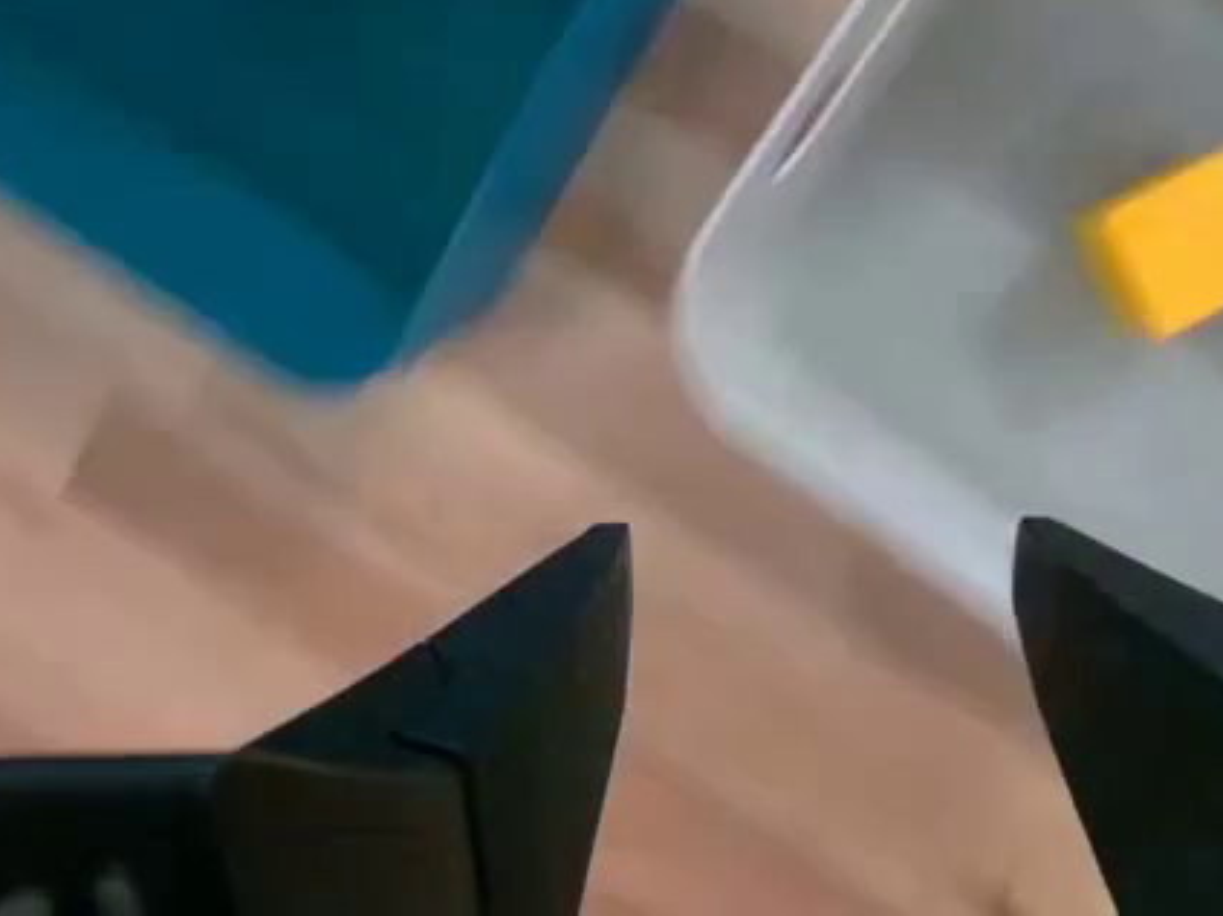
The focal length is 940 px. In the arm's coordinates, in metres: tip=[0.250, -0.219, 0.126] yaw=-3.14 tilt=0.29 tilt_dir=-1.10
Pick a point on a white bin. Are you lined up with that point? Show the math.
White bin: at (961, 426)
Where the gripper would land: (843, 474)
Offset right in the image ~ 0.028 m
Offset up in the image ~ -0.001 m
Image right, in the arm's axes = (cos(yaw), sin(yaw)) = (cos(-3.14), sin(-3.14)) = (-1.000, -0.002)
Image up, in the arm's axes = (-sin(yaw), cos(yaw)) = (0.002, -1.000)
Move = offset right * image right + offset up * image up = 0.028 * (-1.000, -0.002) + (-0.001) * (0.002, -1.000) = (-0.028, 0.001) m
New position = tip + move = (0.250, -0.219) + (-0.028, 0.001) = (0.222, -0.218) m
Length of the move = sqrt((-0.028)**2 + 0.001**2) = 0.028 m
Lined up (within 0.02 m)? 0.028 >= 0.02, so no
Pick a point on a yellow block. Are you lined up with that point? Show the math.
Yellow block: at (1192, 241)
Where the gripper would land: (843, 474)
Offset right in the image ~ 0.071 m
Offset up in the image ~ 0.044 m
Image right, in the arm's axes = (cos(yaw), sin(yaw)) = (cos(-3.14), sin(-3.14)) = (-1.000, -0.002)
Image up, in the arm's axes = (-sin(yaw), cos(yaw)) = (0.002, -1.000)
Move = offset right * image right + offset up * image up = 0.071 * (-1.000, -0.002) + 0.044 * (0.002, -1.000) = (-0.071, -0.044) m
New position = tip + move = (0.250, -0.219) + (-0.071, -0.044) = (0.179, -0.263) m
Length of the move = sqrt((-0.071)**2 + (-0.044)**2) = 0.084 m
Lined up (within 0.02 m)? 0.084 >= 0.02, so no
